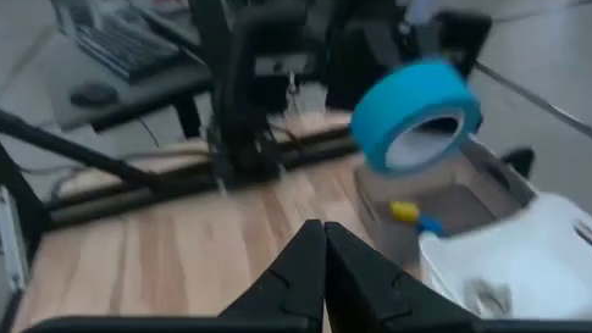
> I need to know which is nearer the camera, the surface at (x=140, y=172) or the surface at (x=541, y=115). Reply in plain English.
Closer: the surface at (x=140, y=172)
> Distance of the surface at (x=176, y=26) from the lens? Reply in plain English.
100.4 centimeters, roughly.
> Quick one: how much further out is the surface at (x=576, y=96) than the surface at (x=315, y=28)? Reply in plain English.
Estimated 211.1 centimeters.
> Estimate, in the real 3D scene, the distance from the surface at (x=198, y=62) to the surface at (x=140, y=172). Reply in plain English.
41.9 centimeters or so.
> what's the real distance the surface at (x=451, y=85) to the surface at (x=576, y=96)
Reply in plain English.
About 270.8 centimeters apart.
